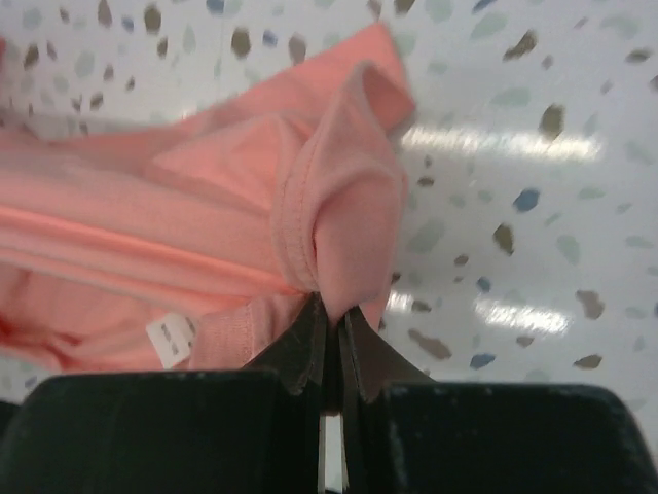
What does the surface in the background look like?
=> Shiny white with multicoloured speckles, like terrazzo
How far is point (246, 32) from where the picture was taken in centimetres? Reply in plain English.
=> About 27 cm from the camera.
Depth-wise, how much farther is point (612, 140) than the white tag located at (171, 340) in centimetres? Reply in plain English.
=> 3 cm farther.
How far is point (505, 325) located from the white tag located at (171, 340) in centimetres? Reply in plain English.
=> Around 19 cm.
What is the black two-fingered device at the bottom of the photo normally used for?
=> Gripping and picking up objects
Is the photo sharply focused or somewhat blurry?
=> The photo is somewhat blurry, especially toward the edges.
